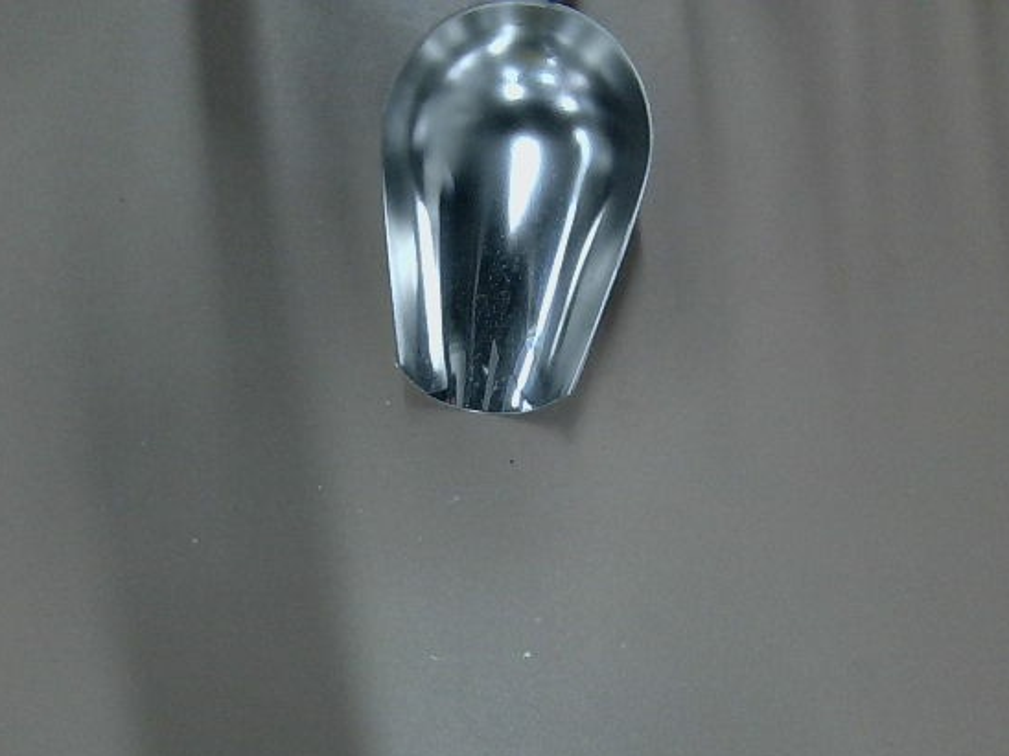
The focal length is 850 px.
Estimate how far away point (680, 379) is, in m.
0.349
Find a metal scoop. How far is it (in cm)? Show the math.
Pixel: (518, 118)
Edge pixels: (385, 206), (637, 206)
Size in pixels = 637 − 385 = 252 px
Physical size ≈ 9.4 cm
Distance from the camera = focal length × physical size ÷ size in pixels = 850 × 9.4 ÷ 252 = 31.7 cm
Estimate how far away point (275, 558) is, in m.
0.345
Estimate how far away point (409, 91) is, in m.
0.316
